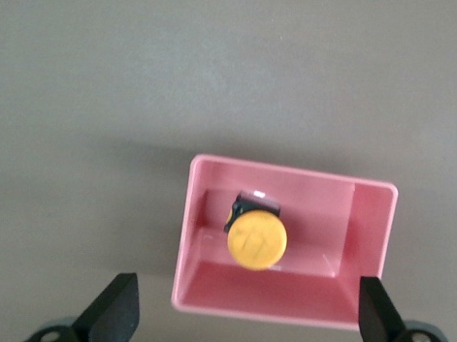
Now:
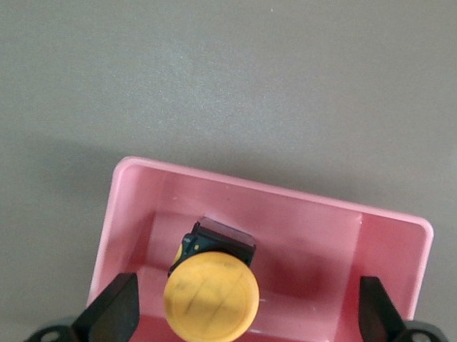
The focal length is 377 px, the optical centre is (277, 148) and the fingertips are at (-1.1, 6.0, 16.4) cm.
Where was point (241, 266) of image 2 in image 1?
[274, 218]
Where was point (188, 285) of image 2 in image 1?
[243, 231]
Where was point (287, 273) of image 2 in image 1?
[303, 226]
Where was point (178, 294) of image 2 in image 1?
[237, 237]
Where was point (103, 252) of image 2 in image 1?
[187, 218]
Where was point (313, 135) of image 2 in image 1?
[316, 126]
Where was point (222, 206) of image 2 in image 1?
[254, 183]
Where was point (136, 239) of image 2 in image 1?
[199, 209]
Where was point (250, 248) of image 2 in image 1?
[276, 210]
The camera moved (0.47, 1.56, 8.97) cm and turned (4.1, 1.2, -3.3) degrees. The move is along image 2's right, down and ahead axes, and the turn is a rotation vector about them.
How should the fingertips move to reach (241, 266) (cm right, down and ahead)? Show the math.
Same point in image 1: (274, 218)
Lens distortion: small
Without the rotation = (274, 218) rotated by (-4.1, -1.2, 3.3) degrees = (261, 246)
Disparity in x = 261 - 241 = 20 px
Pixels from centre = 261 - 277 = -16 px
Depth = (focal length * move right - pixels from centre * move ahead) / disparity = (377 * 0.47 - (-16) * 8.97) / 20 = (177.19 - (-143.52)) / 20 = 320.71 / 20 = 16.0 cm
Right of the camera = (x - centre x) * depth / focal length = (241 - 277) * 16.0 / 377 = -1.5 cm
Down from the camera = (y - centre y) * depth / focal length = (266 - 148) * 16.0 / 377 = 5.0 cm
Offset = (right, down, depth) - fingertips = (-1.5, 5.0, 16.0) - (-1.1, 6.0, 16.4) = (-0.4, -1.0, -0.4) cm
If I closed now, would that point be between the fingertips? yes
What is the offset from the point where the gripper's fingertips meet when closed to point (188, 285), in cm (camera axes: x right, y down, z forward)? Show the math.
Same point in image 1: (243, 231)
Lens distortion: small
Without the rotation = (243, 231) rotated by (-4.1, -1.2, 3.3) degrees = (229, 258)
Disparity in x = 229 - 188 = 41 px
Pixels from centre = 229 - 277 = -48 px
Depth = (focal length * move right - pixels from centre * move ahead) / disparity = (377 * 0.47 - (-48) * 8.97) / 41 = (177.19 - (-430.56)) / 41 = 607.75 / 41 = 14.8 cm
Right of the camera = (x - centre x) * depth / focal length = (188 - 277) * 14.8 / 377 = -3.5 cm
Down from the camera = (y - centre y) * depth / focal length = (285 - 148) * 14.8 / 377 = 5.4 cm
Offset = (right, down, depth) - fingertips = (-3.5, 5.4, 14.8) - (-1.1, 6.0, 16.4) = (-2.4, -0.6, -1.6) cm
If I closed now, would that point be between the fingertips? maybe
